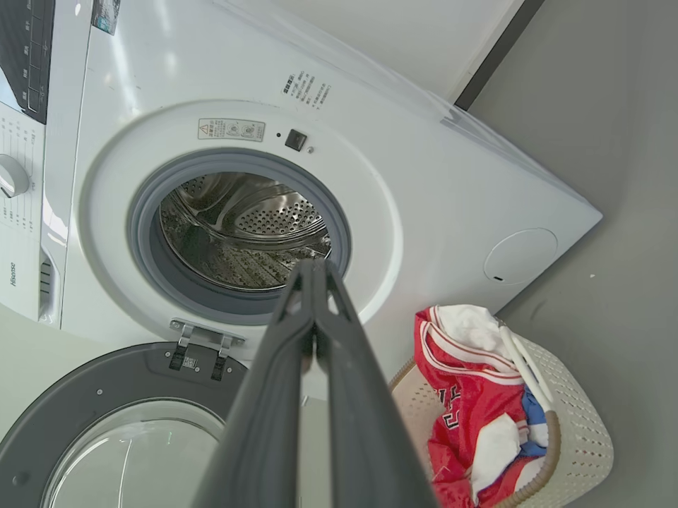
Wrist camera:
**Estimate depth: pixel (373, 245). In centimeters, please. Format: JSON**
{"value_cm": 54.7}

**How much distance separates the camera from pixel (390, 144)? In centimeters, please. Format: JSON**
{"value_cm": 43.0}

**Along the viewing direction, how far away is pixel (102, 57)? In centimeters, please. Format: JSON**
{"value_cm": 34.0}

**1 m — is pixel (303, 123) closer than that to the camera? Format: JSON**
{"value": true}

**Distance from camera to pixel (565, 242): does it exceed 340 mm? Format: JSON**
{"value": true}

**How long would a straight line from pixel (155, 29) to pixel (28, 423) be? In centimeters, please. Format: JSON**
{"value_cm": 56.5}

